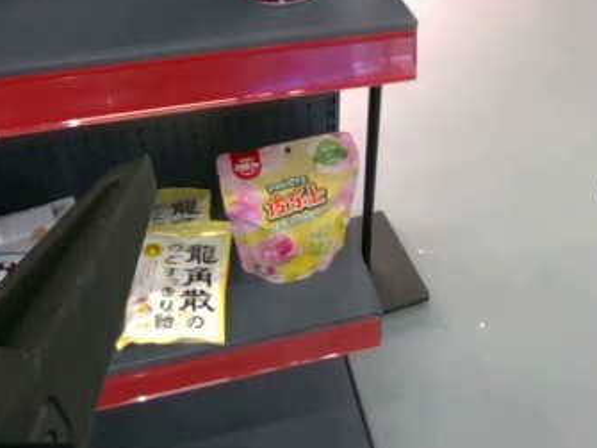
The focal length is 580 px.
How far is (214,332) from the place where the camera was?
0.768 meters

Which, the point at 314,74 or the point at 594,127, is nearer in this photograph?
the point at 314,74

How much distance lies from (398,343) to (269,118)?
0.737 metres

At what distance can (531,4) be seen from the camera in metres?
2.488

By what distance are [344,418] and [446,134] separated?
43.07 inches

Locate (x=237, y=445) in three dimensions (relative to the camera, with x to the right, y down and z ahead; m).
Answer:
(-0.112, 0.414, 1.132)

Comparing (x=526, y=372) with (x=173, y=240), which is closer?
(x=173, y=240)

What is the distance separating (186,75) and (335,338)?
0.471 meters

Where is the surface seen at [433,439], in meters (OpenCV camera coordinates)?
(0.289, 0.458, 1.256)

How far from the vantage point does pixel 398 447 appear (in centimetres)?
124.5

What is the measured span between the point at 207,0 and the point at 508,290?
1244 millimetres

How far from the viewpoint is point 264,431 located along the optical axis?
115.0 cm

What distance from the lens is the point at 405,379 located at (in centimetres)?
134.9

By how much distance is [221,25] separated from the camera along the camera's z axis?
0.464m

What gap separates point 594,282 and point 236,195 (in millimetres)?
1190

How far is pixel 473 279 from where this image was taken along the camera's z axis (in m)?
1.541

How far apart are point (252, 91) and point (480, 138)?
160.2 cm

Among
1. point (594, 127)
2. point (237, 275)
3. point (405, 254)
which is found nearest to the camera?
point (237, 275)

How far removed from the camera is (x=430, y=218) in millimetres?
1686

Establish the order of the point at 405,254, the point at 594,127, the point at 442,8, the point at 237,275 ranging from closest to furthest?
1. the point at 237,275
2. the point at 405,254
3. the point at 594,127
4. the point at 442,8

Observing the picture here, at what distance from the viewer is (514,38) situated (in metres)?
2.310

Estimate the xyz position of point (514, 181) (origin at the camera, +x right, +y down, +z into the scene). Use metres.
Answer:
(0.671, -0.133, 1.786)

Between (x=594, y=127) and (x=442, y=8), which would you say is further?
(x=442, y=8)
